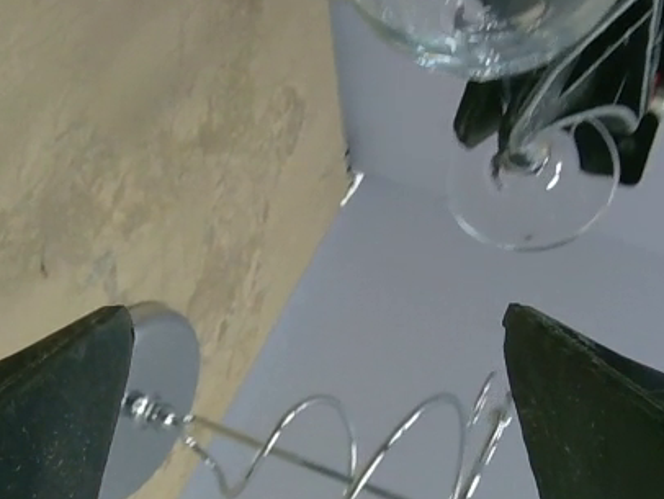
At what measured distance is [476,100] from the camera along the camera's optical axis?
21.1 centimetres

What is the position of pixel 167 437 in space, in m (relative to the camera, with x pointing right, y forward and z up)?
(-0.127, 0.498, -0.146)

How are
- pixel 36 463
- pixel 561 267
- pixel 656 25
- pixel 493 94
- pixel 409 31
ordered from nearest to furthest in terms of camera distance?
pixel 36 463, pixel 409 31, pixel 493 94, pixel 656 25, pixel 561 267

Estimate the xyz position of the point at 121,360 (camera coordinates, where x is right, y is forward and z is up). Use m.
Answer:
(-0.047, 0.143, -0.025)

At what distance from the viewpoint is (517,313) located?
13.6 centimetres

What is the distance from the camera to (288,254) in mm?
683

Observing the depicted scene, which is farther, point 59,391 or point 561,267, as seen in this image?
point 561,267

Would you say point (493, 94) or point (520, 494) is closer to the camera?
point (493, 94)

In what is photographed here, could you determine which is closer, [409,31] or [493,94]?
[409,31]

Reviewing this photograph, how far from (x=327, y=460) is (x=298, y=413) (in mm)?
59

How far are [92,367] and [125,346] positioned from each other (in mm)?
20

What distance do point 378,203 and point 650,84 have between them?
57.7 cm

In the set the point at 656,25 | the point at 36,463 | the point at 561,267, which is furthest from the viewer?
the point at 561,267

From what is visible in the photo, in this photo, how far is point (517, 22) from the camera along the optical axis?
0.469 feet

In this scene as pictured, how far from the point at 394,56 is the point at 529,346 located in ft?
1.999

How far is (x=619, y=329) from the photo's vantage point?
0.707 m

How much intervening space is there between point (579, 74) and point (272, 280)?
474 millimetres

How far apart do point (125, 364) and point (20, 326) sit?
0.242 meters

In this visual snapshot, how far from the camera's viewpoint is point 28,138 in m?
0.322

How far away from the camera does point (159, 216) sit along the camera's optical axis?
0.448m

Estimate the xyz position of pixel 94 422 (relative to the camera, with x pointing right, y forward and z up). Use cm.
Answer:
(-4.7, 12.6, -3.4)

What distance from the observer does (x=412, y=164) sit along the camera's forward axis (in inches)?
32.03

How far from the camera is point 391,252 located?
0.793m
